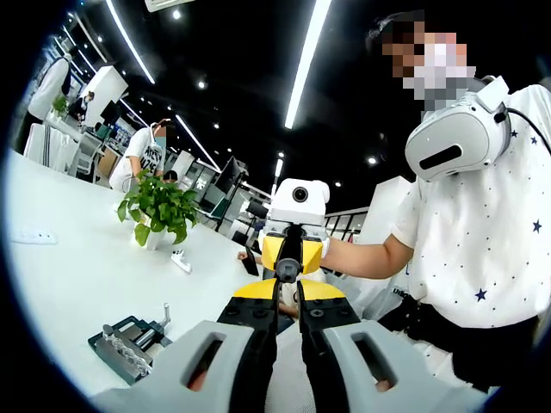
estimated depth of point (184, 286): 0.49 metres
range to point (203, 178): 5.77 metres
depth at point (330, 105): 2.42 metres
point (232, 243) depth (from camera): 1.56 metres
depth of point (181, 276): 0.53 metres
